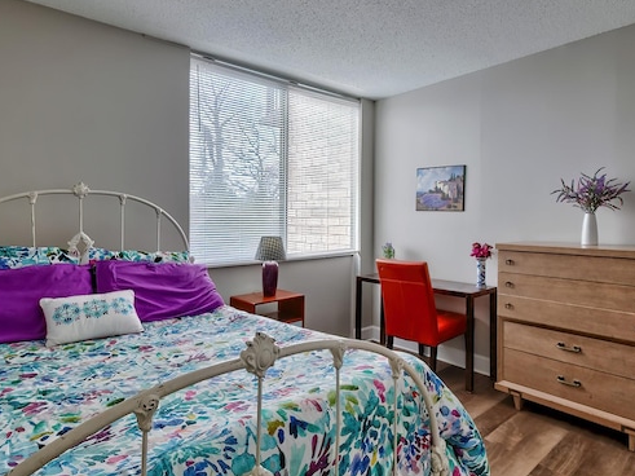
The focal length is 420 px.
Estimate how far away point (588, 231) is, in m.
2.62
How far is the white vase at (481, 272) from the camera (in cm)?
327.9
